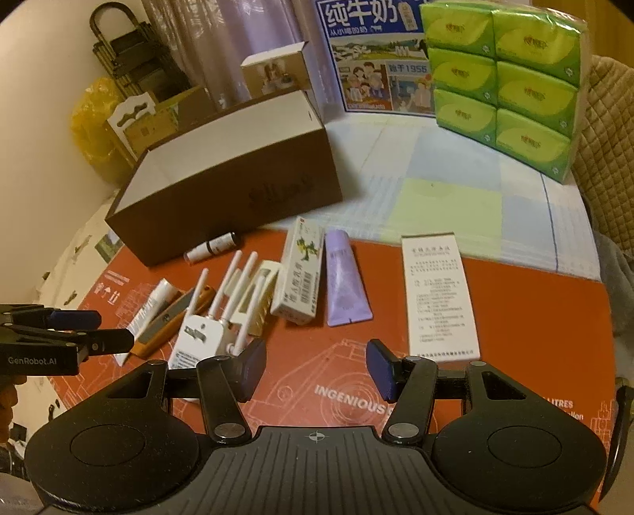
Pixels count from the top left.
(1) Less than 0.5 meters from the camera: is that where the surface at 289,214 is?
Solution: Yes
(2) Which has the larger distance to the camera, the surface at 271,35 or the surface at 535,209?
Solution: The surface at 271,35
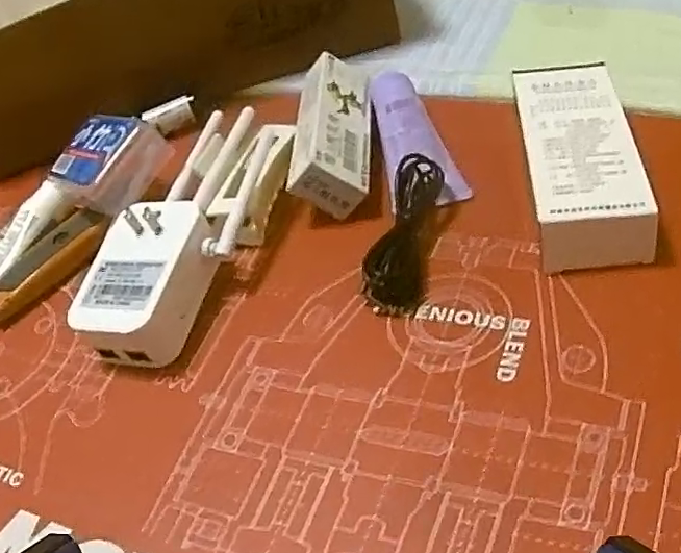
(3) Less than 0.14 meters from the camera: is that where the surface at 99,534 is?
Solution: No
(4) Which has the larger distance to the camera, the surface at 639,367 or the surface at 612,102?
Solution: The surface at 612,102
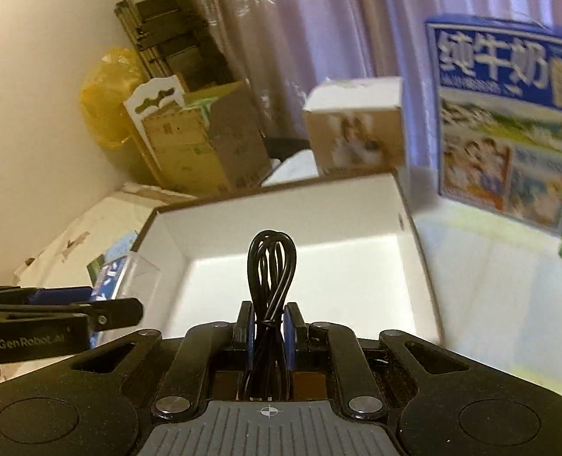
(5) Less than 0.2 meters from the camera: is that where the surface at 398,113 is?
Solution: No
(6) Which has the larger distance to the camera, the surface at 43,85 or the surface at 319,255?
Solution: The surface at 43,85
